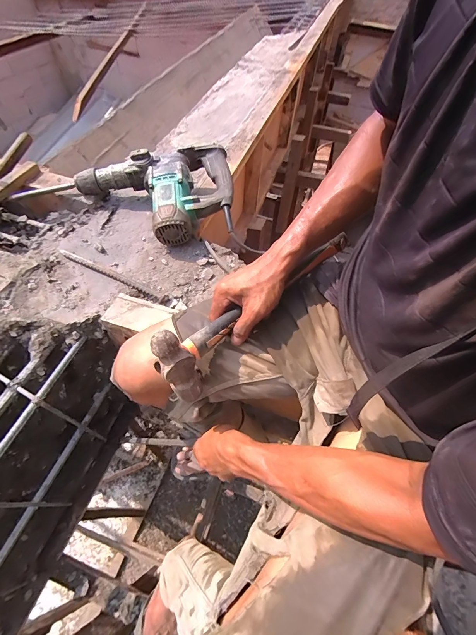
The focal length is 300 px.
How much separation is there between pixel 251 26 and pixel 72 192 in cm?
200.1

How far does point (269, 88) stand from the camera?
113.4 cm

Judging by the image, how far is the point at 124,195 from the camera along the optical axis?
77.5 cm

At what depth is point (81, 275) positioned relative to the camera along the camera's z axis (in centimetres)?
62.1

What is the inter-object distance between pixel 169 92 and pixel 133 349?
133.4 centimetres

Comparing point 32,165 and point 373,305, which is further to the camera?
point 32,165

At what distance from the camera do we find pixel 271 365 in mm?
434

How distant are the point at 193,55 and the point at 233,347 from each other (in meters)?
1.64

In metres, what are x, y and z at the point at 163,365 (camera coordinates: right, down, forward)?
(-0.091, 0.058, 0.367)

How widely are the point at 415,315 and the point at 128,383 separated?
14.61 inches

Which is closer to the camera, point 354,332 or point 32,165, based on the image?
point 354,332

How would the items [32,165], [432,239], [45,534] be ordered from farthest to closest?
[32,165], [45,534], [432,239]

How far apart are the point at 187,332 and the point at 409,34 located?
0.41m

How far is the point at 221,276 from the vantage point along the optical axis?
65.1cm

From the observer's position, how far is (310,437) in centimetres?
43.3

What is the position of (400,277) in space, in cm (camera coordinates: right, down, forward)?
(14.0, -3.5, 26.1)

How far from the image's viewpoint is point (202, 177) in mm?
816

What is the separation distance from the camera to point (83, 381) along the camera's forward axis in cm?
67.3

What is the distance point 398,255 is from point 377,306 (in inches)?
2.30

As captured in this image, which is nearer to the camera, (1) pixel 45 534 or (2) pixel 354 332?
(2) pixel 354 332

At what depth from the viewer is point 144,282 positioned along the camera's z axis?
2.050ft

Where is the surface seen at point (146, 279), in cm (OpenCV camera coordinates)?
(-19.0, -7.9, 62.9)

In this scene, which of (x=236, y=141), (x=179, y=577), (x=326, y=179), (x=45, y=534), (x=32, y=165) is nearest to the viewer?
(x=326, y=179)
